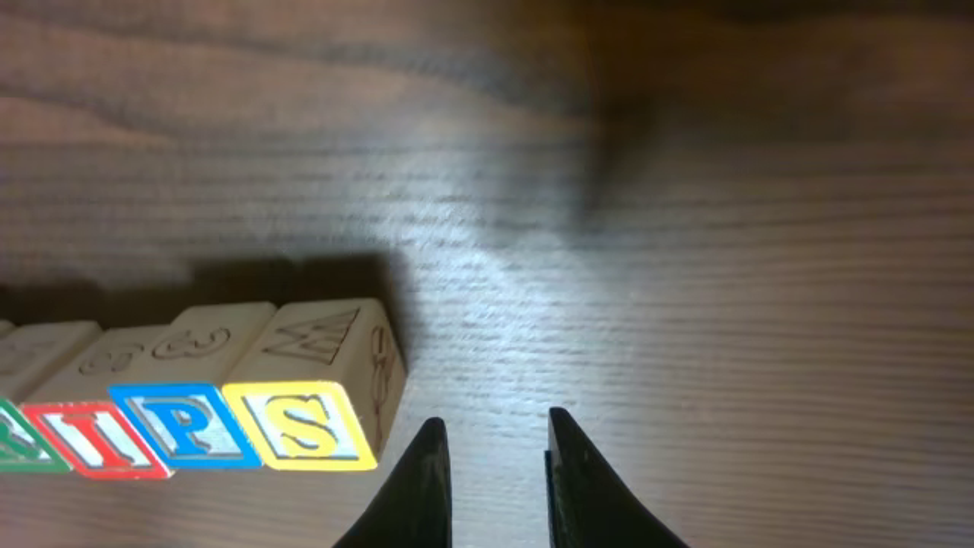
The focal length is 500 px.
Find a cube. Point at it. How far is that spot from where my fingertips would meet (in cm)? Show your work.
Where the fingertips would meet: at (480, 453), depth ≈ 9.5 cm
Cube: at (312, 390), depth ≈ 10.7 cm
Forward = object depth − fingertip depth = 10.7 − 9.5 = 1.2 cm
Right of the fingertips ≈ -3.6 cm
Down from the fingertips ≈ -0.9 cm
Distance = √(forward² + right² + down²) = √(1.2² + (-3.6)² + (-0.9)²) = 3.9 cm
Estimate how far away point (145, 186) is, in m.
0.119
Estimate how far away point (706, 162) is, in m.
0.099
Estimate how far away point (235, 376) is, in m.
0.112
